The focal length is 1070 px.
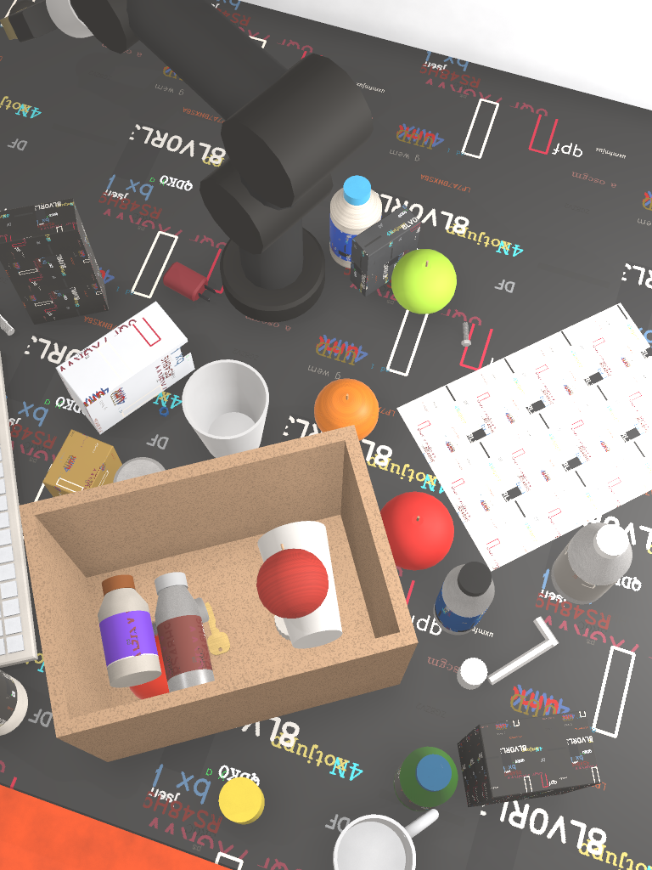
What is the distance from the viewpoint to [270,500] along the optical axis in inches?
41.07

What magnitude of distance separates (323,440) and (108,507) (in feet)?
0.657

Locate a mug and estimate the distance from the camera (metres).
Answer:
(379, 843), 1.021 metres

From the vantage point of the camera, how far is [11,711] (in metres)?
1.024

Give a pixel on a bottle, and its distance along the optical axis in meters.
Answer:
[592,562], 1.015 meters

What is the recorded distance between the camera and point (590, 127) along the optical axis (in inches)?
52.70

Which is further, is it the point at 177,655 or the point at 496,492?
the point at 496,492

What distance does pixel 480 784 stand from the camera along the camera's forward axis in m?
0.946

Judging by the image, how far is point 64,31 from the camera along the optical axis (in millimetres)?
1159

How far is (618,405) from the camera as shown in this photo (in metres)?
1.197

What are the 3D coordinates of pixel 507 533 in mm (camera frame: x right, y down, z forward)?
(194, 106, 1140)

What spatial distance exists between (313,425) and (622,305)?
391 mm

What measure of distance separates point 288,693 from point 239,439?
26.6 cm

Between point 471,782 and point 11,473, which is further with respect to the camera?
point 11,473

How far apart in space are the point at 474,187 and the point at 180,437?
0.477m

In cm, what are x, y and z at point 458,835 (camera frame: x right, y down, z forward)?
(12.7, 38.6, 102.8)

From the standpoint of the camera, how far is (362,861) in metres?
1.015

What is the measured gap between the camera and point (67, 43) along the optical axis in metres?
1.384

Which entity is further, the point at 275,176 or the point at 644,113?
the point at 644,113
